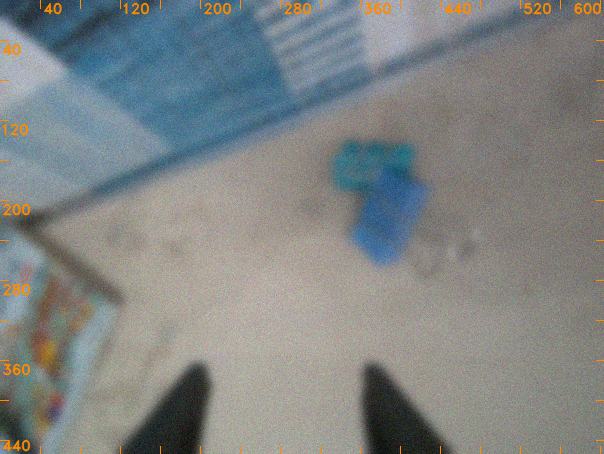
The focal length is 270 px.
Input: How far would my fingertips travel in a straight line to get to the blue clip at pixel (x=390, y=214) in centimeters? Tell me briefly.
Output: 11 centimetres away.
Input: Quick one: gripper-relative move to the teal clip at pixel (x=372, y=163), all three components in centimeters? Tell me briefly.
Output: Roughly 6 centimetres right, 4 centimetres up and 12 centimetres forward.
